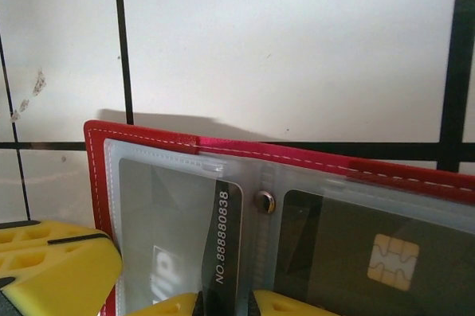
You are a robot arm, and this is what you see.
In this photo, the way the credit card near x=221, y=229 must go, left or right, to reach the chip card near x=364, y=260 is right.
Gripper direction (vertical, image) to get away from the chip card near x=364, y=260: down.
